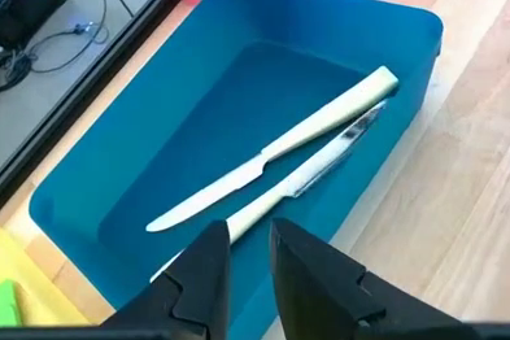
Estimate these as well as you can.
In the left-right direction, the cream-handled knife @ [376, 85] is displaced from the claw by 11.1cm to the right.
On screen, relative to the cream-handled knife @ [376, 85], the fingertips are lower.
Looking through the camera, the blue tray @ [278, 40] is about 36.9cm away.
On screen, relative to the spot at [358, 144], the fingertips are lower.
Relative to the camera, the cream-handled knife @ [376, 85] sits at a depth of 29.9cm.
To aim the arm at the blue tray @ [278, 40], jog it 5.2cm to the right and 2.8cm up.
